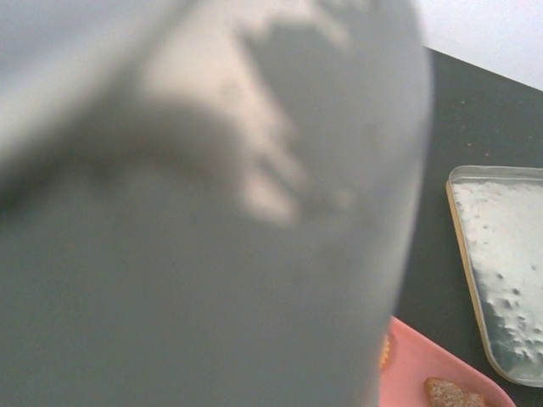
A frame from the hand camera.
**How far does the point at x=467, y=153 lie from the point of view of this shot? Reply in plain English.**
Measured from the camera, the point at x=467, y=153 is 37.3 centimeters away.

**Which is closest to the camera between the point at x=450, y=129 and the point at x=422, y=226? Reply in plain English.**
The nearer to the camera, of the point at x=450, y=129 and the point at x=422, y=226, is the point at x=422, y=226.

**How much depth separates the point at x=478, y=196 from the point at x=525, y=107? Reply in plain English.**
From the viewpoint, the point at x=525, y=107 is farther than the point at x=478, y=196 by approximately 7.7 centimeters.

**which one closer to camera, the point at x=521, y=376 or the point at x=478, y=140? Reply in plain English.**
Comparing the point at x=521, y=376 with the point at x=478, y=140, the nearer to the camera is the point at x=521, y=376.

